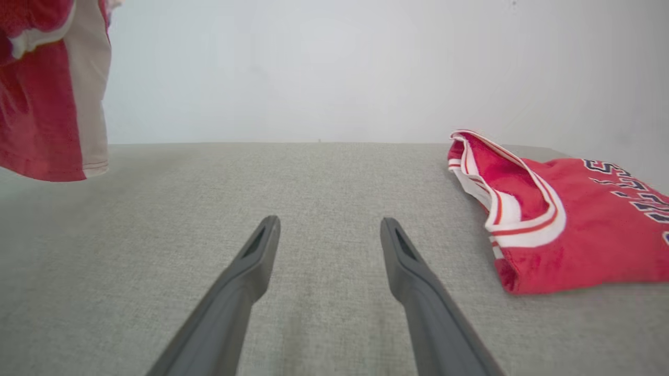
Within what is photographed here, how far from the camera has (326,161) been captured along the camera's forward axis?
1.080 feet

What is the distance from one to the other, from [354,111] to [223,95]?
32.6cm

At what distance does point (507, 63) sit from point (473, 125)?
139 mm

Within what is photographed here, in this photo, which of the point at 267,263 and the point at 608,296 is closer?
the point at 267,263

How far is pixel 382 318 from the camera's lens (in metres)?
0.156

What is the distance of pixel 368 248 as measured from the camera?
0.655 feet

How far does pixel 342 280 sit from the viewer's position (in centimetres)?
17.8

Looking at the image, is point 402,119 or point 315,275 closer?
point 315,275

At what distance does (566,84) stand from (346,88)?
0.478 meters

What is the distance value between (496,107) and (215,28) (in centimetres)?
65.5

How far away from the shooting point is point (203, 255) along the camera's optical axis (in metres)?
0.200

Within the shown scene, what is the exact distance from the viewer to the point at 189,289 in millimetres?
177

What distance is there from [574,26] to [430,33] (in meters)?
0.278

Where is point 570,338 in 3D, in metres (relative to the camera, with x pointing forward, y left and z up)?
(0.143, -0.141, -0.088)

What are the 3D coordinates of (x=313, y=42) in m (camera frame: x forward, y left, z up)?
(0.550, 0.038, 0.315)

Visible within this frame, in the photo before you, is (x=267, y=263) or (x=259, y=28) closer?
(x=267, y=263)

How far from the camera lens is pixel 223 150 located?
39.0 centimetres

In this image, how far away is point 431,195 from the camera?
0.255 metres

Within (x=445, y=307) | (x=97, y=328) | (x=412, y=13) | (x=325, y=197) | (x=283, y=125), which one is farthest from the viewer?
(x=283, y=125)

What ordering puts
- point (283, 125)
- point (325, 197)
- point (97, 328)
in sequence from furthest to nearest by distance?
point (283, 125) → point (325, 197) → point (97, 328)

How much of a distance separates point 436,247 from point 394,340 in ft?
0.263

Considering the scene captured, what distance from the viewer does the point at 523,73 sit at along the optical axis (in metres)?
0.531

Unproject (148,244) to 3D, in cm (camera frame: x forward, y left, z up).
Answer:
(21.5, 15.4, -4.8)
